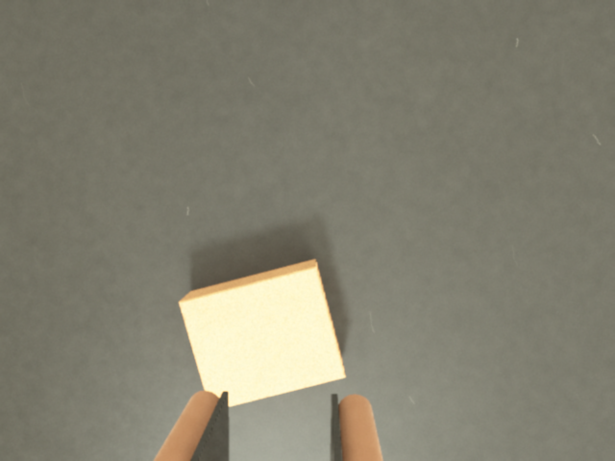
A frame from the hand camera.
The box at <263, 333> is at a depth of 9.9 in.
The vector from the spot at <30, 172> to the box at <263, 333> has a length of 6.4 in.
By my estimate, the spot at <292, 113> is 10.5 in from the camera.
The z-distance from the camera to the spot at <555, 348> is 10.9 in.
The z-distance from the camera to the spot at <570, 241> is 10.7 in.
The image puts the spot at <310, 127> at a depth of 10.5 in.
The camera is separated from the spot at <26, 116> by 10.5 in.
